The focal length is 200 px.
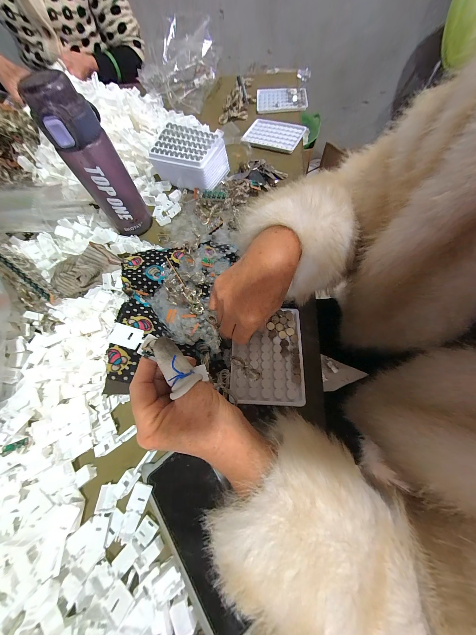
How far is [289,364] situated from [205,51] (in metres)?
0.702

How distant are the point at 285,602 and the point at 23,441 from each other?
0.314 meters

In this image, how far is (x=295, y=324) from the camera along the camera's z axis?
11.29 inches

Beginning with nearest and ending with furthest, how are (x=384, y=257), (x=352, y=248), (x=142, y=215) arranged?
(x=384, y=257)
(x=352, y=248)
(x=142, y=215)

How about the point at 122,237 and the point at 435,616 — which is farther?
the point at 122,237

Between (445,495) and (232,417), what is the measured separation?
0.163 m

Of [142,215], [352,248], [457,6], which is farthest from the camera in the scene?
[457,6]

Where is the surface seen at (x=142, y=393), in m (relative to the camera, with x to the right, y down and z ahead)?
(-0.082, 0.065, 0.175)

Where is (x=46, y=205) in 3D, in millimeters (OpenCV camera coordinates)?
(-346, -202, 367)

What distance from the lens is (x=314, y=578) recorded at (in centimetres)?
13.3

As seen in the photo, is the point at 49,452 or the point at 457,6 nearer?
the point at 49,452

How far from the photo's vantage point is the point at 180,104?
535mm

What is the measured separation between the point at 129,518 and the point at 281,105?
85.5 centimetres

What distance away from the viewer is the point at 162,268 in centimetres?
34.8

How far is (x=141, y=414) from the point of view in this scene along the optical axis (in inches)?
6.55

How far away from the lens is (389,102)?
1172mm

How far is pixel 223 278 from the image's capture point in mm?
232

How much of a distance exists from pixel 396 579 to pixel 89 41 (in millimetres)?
1386

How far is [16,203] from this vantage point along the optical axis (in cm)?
37.4

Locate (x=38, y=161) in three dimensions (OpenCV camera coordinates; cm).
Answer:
(-41.1, -32.1, 42.0)

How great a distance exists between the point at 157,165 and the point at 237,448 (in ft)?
1.682

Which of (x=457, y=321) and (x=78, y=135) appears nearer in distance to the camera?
(x=457, y=321)

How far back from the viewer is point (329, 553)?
138mm
